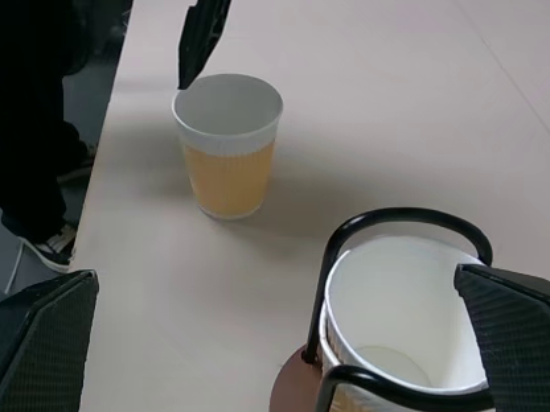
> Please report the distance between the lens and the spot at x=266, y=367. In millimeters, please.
around 311 mm
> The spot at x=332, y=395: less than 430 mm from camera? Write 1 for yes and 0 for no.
1
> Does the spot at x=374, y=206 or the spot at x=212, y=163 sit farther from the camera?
the spot at x=374, y=206
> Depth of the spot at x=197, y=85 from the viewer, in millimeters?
around 360 mm
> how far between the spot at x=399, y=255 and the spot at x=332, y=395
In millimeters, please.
around 70 mm
